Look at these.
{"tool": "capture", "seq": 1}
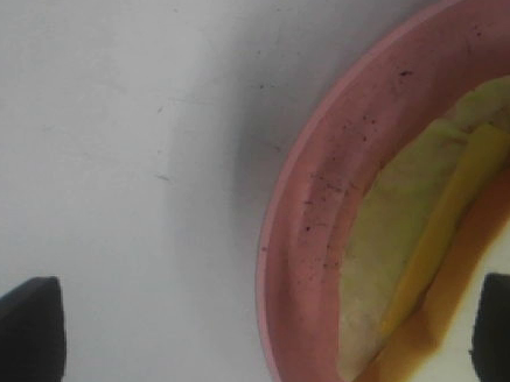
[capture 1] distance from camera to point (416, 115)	20.7 cm
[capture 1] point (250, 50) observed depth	20.7 cm
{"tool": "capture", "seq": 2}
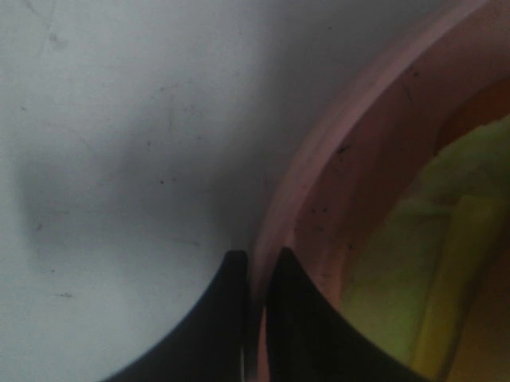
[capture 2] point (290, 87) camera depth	11.1 cm
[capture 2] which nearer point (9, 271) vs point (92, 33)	point (92, 33)
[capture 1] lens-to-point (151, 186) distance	22.0 cm
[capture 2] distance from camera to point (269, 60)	10.7 cm
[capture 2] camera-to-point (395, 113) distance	11.0 cm
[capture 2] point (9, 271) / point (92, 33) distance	7.4 cm
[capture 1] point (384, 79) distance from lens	19.9 cm
